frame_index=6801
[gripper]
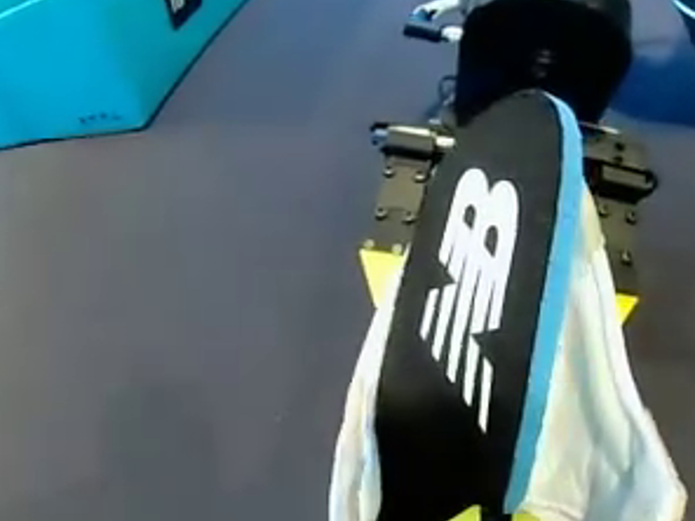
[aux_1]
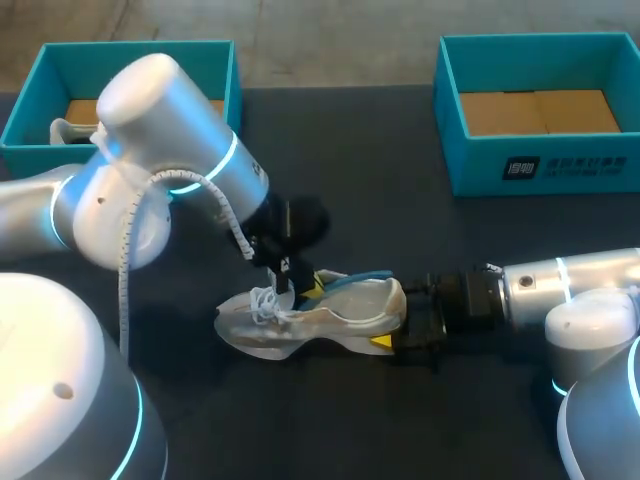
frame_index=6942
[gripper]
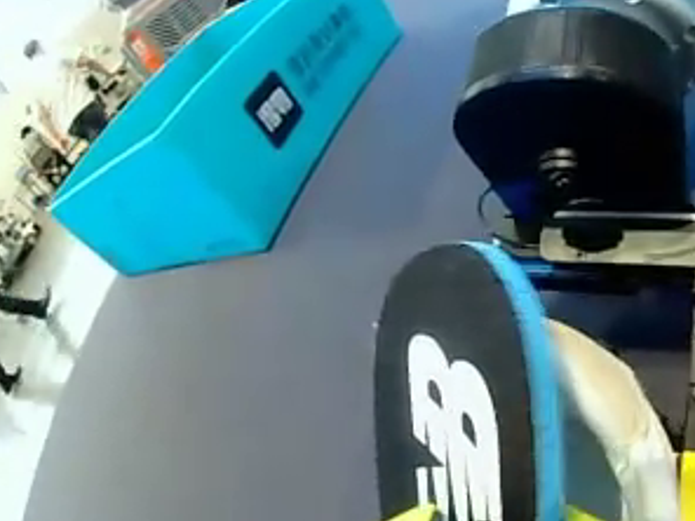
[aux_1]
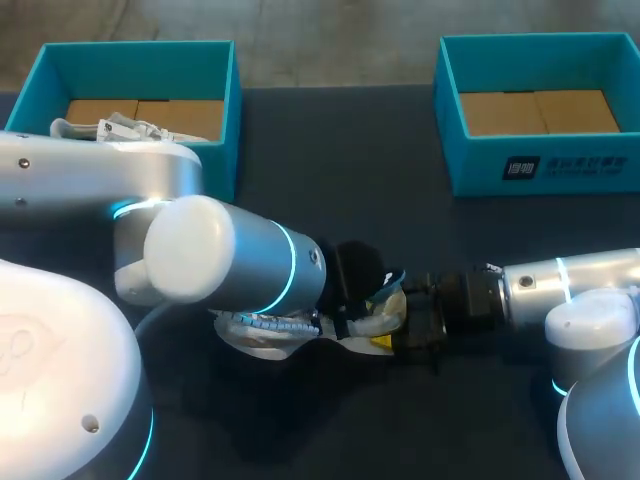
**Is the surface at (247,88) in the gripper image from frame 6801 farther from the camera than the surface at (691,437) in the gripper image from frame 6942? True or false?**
True.

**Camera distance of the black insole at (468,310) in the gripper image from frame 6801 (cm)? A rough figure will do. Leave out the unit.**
12

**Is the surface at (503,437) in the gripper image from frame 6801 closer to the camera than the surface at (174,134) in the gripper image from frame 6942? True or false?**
True.

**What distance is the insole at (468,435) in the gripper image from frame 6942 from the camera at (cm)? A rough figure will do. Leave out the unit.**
10

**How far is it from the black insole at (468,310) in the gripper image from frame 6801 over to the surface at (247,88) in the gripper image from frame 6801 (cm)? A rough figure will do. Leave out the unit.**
33

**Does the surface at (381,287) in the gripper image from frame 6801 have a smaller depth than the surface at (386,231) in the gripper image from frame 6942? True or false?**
True.

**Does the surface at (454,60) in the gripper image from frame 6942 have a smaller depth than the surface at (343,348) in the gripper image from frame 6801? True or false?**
False.

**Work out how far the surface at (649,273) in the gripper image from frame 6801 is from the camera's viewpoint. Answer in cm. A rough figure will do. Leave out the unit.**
24

